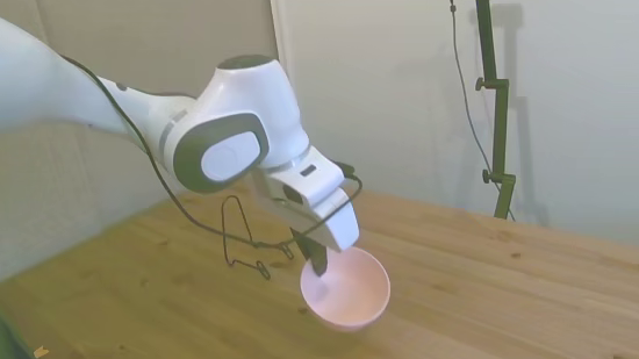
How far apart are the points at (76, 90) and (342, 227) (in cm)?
34.4
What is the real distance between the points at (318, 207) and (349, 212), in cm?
4.4
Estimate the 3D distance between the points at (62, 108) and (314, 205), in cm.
30.0
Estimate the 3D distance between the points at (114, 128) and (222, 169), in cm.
15.4
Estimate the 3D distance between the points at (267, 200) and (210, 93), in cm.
21.5
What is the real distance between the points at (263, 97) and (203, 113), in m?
0.07
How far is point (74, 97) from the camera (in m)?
0.50
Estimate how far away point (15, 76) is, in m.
0.38
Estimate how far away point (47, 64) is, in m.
0.41
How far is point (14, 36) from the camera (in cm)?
38.7
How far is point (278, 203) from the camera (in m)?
0.64
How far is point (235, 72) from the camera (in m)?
0.52
